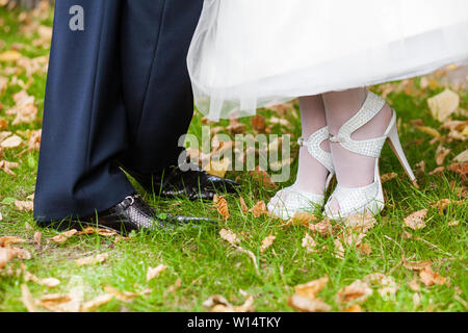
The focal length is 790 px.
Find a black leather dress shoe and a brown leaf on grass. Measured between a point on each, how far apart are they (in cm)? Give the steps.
Black leather dress shoe: at (129, 219), depth ~ 127.3 cm
Brown leaf on grass: at (308, 304), depth ~ 105.2 cm
Gap in the image plane ~ 28.4 cm
Depth gap = 127.3 - 105.2 = 22.1 cm
Straight-line distance = sqrt(gap in the image plane**2 + depth gap**2) = sqrt(28.4**2 + 22.1**2) = 36.0 cm
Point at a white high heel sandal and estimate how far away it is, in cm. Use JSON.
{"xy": [370, 150], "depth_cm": 131.0}
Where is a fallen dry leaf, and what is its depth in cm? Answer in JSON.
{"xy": [227, 306], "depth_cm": 107.4}
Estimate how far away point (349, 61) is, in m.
1.165
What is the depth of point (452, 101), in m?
1.871
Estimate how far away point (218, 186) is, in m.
1.446
